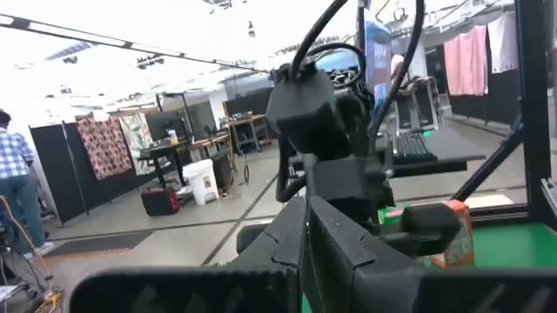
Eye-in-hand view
depth of the spot at column 490, row 49: 412 cm
Distance (the spot at column 490, row 49, the spot at column 62, row 140): 694 cm
the spot at column 115, row 126 z-depth: 542 cm
